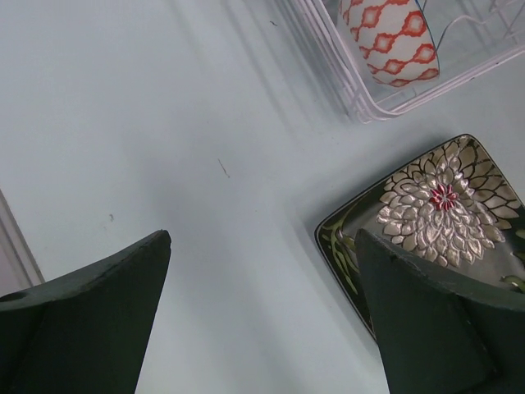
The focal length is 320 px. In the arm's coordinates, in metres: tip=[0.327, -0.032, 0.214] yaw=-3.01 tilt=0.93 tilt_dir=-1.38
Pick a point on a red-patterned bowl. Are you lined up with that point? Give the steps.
Red-patterned bowl: at (390, 37)
Going straight down, the gripper lands at: (277, 225)
Gap right in the picture ≈ 0.089 m
Gap up in the picture ≈ 0.142 m
Picture right, in the arm's axes = (cos(yaw), sin(yaw)) = (cos(-3.01), sin(-3.01)) = (-0.991, -0.131)
Picture up, in the arm's axes = (-sin(yaw), cos(yaw)) = (0.131, -0.991)
Move = gap right × picture right + gap up × picture up = 0.089 × (-0.991, -0.131) + 0.142 × (0.131, -0.991) = (-0.070, -0.152) m
Target = tip + move = (0.327, -0.032) + (-0.070, -0.152) = (0.257, -0.184) m
Distance to move = √((-0.070)² + (-0.152)²) = 0.167 m
Lined up (within 0.02 m)? 0.167 ≥ 0.02, so no
